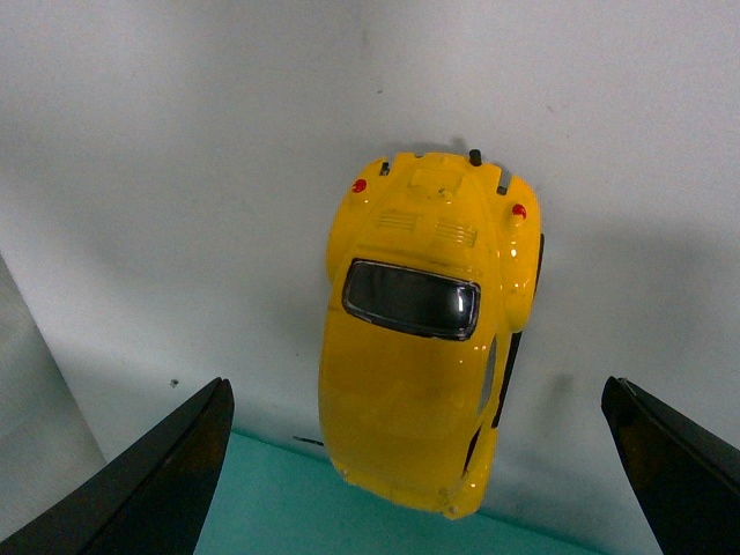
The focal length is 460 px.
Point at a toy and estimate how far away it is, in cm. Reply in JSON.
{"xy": [435, 239], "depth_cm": 8.4}
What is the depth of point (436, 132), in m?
0.10
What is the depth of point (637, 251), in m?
0.10
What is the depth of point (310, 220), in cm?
12.4
